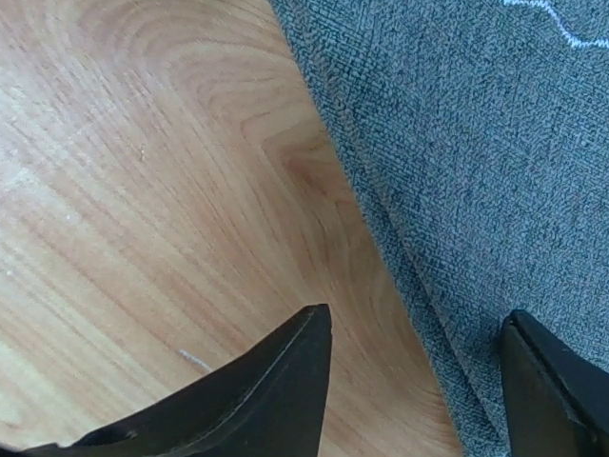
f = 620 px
Find the distance between point column 154, row 344 and the camera. Use centimeters. Leave out the unit.
16.0
Point column 139, row 197 from point column 57, row 361, distance? Use centimeters. Leave out the unit.
4.4
From where this photo was taken, how far away is point column 517, row 93? Use centimeters. Leave out the unit.
15.4
Estimate how far from the lens point column 139, row 197 is. Use centimeters. Leave out the unit.
15.5
Give me the depth of point column 457, row 54. Use centimeters. Leave out the unit.
15.2
how far apart point column 154, row 344 and point column 452, row 190
Use centimeters. Leave out the unit.
8.4
depth of point column 349, row 23
Use centimeters. Leave out the unit.
14.7
How far does point column 457, row 54 sit from point column 349, row 23? Use centimeters. Leave out the unit.
2.8
